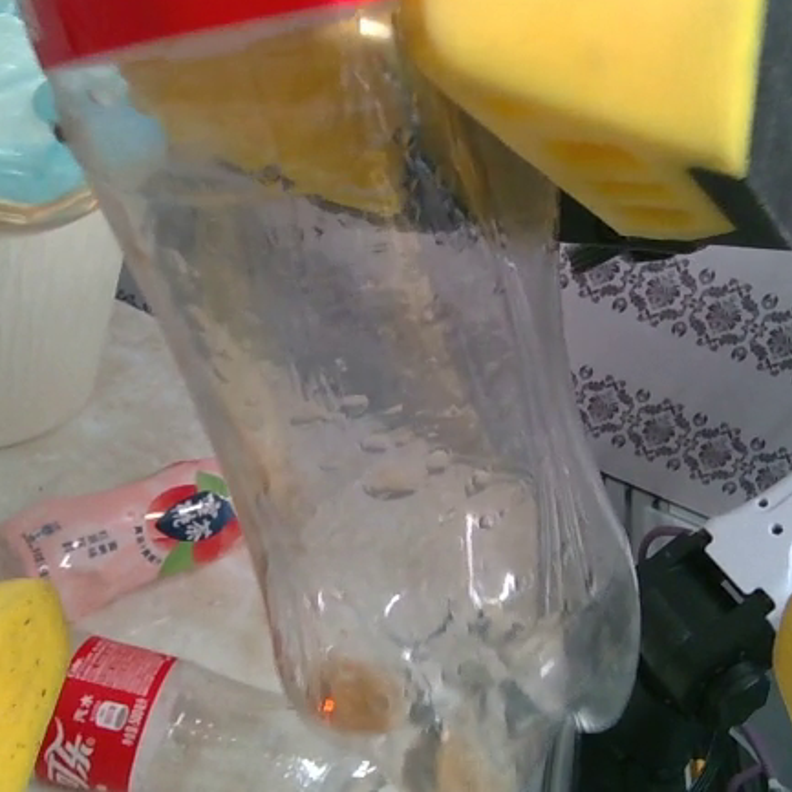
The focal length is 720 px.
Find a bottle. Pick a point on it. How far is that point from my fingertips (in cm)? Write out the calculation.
Where the fingertips would meet: at (421, 621), depth ≈ 9.4 cm
Bottle: at (101, 545), depth ≈ 40.1 cm
Forward = object depth - fingertip depth = 40.1 - 9.4 = 30.7 cm
Right of the fingertips ≈ -17.7 cm
Down from the fingertips ≈ 7.1 cm
Total distance = √(forward² + right² + down²) = √(30.7² + (-17.7)² + 7.1²) = 36.1 cm
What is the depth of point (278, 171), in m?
0.074
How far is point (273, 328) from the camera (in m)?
0.086
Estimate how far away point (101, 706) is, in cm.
32.6
